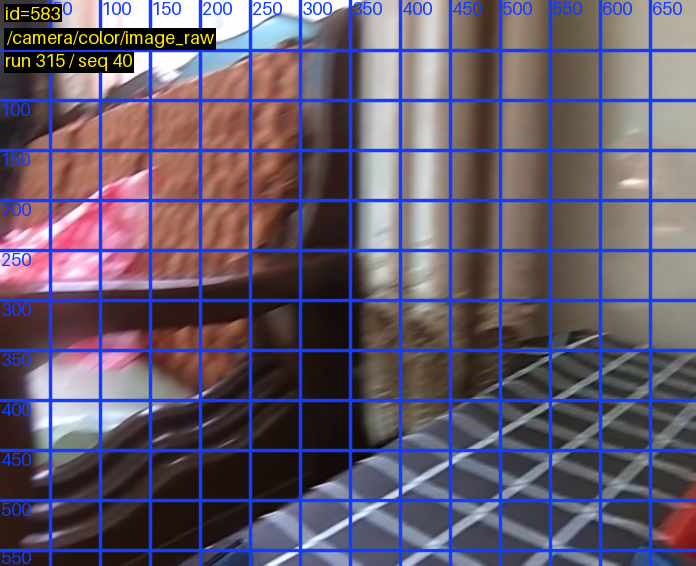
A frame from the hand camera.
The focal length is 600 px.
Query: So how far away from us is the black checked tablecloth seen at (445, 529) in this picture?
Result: Roughly 11.0 inches
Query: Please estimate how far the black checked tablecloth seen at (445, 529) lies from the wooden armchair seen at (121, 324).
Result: Roughly 13.7 inches
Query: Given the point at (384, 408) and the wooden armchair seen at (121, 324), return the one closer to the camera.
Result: The wooden armchair seen at (121, 324)
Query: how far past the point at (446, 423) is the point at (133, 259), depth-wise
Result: Roughly 22.7 inches
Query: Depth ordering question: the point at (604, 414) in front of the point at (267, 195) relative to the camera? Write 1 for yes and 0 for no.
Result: 1
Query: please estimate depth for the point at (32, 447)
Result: Roughly 18.8 inches
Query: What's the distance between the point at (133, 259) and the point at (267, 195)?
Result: Roughly 13.8 inches
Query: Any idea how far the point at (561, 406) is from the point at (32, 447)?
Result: Roughly 17.8 inches
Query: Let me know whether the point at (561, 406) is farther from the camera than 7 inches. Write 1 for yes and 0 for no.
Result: 1
